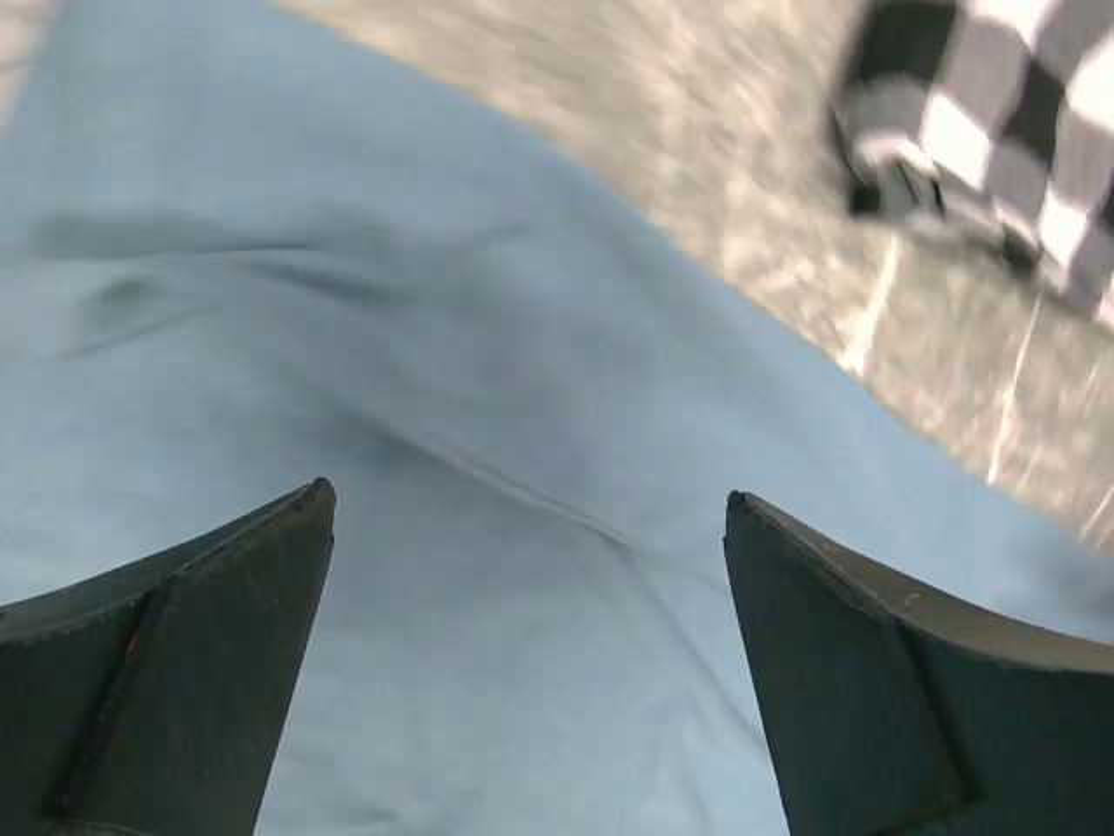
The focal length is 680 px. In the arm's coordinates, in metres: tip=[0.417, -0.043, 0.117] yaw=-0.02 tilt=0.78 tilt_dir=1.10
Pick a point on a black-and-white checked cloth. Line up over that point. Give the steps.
Black-and-white checked cloth: pixel (977, 103)
Where the gripper would land: (422, 417)
Gap right in the picture: about 0.205 m
Gap up in the picture: about 0.117 m
Picture right, in the arm's axes = (cos(yaw), sin(yaw)) = (cos(-0.02), sin(-0.02)) = (1.000, -0.020)
Picture up, in the arm's axes = (-sin(yaw), cos(yaw)) = (0.020, 1.000)
Move = gap right * picture right + gap up * picture up = 0.205 * (1.000, -0.020) + 0.117 * (0.020, 1.000) = (0.207, 0.113) m
New position = tip + move = (0.417, -0.043) + (0.207, 0.113) = (0.624, 0.070) m
Length of the move = sqrt(0.207^2 + 0.113^2) = 0.236 m
Lined up before the move (within 0.02 m)? 0.236 >= 0.02, so no
